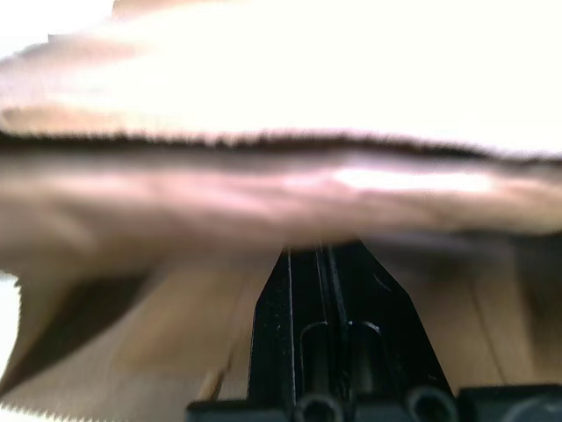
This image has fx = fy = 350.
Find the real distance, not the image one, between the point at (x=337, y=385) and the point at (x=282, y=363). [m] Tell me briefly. Approximately 0.010 m.
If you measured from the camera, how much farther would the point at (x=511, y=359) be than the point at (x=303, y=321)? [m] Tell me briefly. Estimated 0.026 m.
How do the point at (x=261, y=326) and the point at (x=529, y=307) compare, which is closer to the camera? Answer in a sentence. The point at (x=261, y=326) is closer.
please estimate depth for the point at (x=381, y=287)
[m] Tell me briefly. Approximately 0.066 m.
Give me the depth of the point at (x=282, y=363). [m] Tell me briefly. Roughly 0.057 m.
